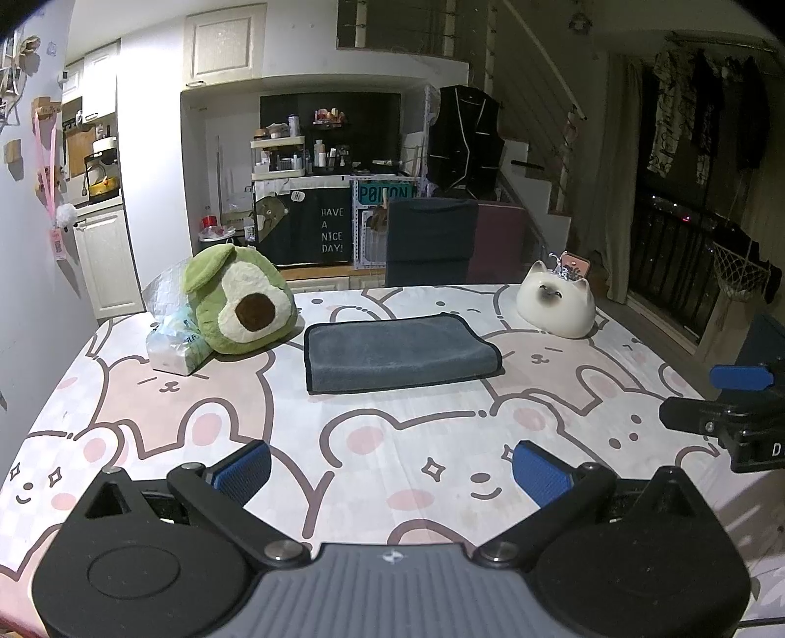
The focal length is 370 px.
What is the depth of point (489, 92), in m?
1.766
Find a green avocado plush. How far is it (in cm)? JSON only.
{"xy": [241, 300], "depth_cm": 55.3}
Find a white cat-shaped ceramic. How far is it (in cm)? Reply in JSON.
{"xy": [554, 304], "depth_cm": 66.0}
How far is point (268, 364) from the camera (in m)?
0.569
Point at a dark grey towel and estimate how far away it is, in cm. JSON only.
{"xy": [418, 351], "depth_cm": 59.3}
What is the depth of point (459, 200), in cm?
138.8
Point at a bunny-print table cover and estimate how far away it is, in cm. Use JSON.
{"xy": [415, 464], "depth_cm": 41.6}
